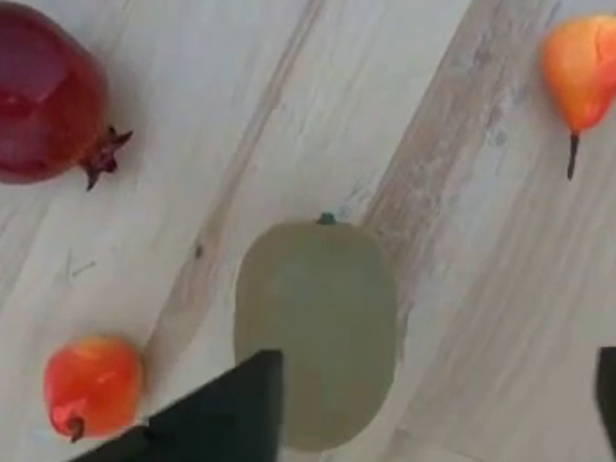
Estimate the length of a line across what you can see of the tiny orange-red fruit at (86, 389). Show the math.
Actual size ≈ 2.8 cm
Endpoints: (44, 389), (140, 389)
Apparent size = 140 − 44 = 96 px
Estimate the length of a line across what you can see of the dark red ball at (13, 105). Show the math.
Actual size ≈ 4.6 cm
Endpoints: (13, 2), (13, 184)
Apparent size = 184 − 2 = 182 px
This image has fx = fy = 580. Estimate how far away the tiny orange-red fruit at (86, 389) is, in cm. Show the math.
Distance from the camera = focal length × actual size ÷ apparent size = 580 × 2.8 ÷ 96 = 16.9 cm
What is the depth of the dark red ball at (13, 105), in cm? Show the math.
Distance from the camera = focal length × actual size ÷ apparent size = 580 × 4.6 ÷ 182 = 14.7 cm
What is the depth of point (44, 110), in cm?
14.5
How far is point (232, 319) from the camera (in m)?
0.200
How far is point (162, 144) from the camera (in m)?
0.186
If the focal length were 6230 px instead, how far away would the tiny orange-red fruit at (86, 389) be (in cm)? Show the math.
Distance from the camera = focal length × actual size ÷ apparent size = 6230 × 2.8 ÷ 96 = 181.7 cm
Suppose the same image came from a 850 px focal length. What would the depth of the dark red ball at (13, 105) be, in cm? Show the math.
Distance from the camera = focal length × actual size ÷ apparent size = 850 × 4.6 ÷ 182 = 21.5 cm
